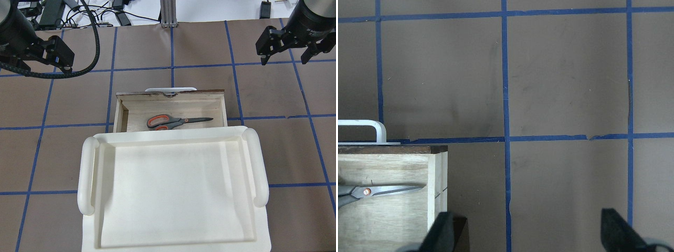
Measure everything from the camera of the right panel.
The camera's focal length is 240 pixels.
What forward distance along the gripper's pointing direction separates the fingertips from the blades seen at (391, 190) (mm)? Projected onto the approach axis, the distance from the fingertips to the blades seen at (391, 190) comes to 186 mm.
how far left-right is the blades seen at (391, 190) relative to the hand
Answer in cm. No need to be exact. In the left-right direction, the blades seen at (391, 190) is displaced from the claw by 18 cm left.
